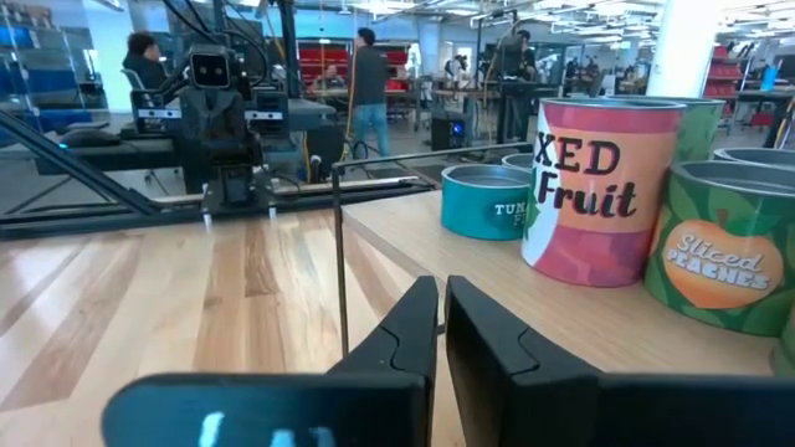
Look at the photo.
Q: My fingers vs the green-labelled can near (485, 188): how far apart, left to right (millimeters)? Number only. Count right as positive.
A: +37
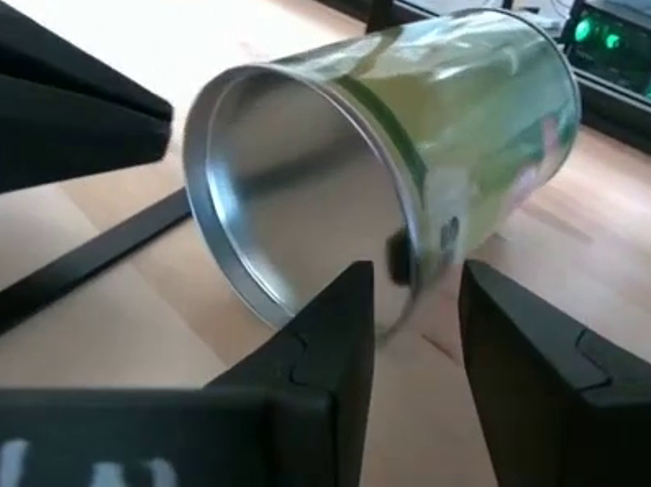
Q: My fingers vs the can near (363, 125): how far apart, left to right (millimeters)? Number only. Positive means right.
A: -12
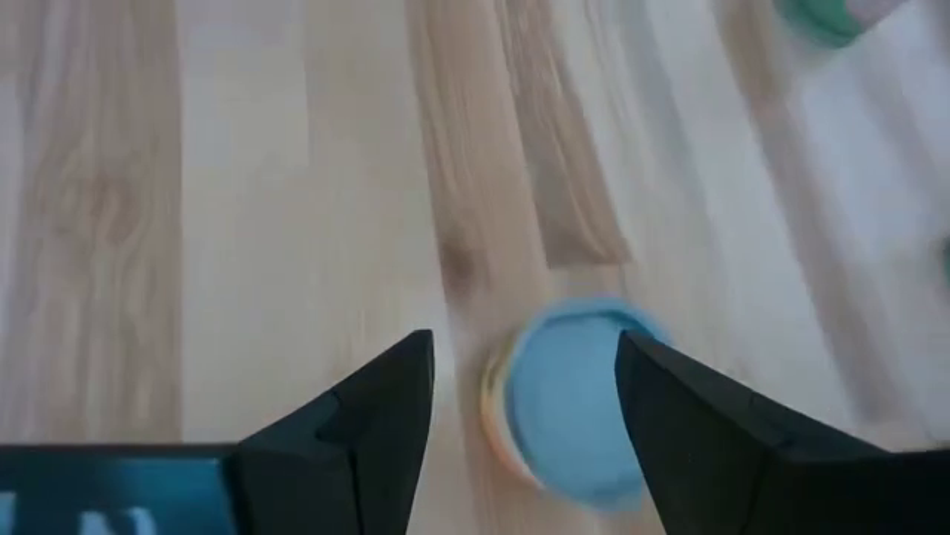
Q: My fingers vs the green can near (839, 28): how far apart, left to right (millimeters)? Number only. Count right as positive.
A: +198
